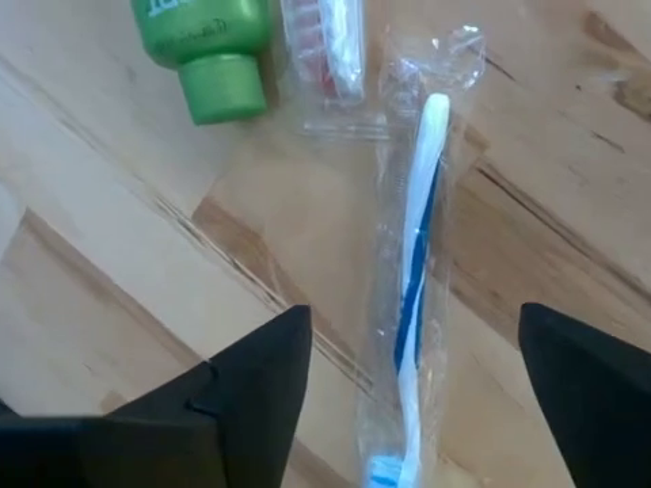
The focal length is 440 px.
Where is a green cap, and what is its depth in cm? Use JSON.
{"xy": [220, 80], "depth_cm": 12.1}
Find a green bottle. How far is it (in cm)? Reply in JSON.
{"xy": [205, 35], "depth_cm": 11.7}
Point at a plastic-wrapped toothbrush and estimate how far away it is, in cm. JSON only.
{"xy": [395, 466], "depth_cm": 15.7}
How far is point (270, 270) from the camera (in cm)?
15.8
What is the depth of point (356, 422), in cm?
16.7
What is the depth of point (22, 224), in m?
0.175
